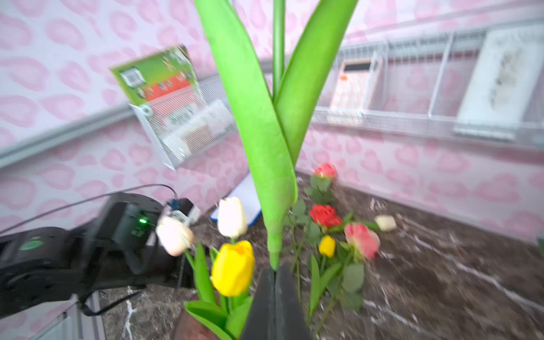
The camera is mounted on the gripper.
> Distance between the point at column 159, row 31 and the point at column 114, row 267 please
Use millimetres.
It's about 567 millimetres.
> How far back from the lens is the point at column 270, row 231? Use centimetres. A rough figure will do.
Roughly 9 centimetres from the viewpoint.
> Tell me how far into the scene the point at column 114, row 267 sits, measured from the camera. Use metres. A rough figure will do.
Roughly 0.26 metres from the viewpoint.
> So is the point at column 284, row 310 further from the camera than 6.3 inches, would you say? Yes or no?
No.
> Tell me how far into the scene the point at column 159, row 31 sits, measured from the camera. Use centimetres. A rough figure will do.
That's 53 centimetres.
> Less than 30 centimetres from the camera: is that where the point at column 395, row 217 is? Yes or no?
No.
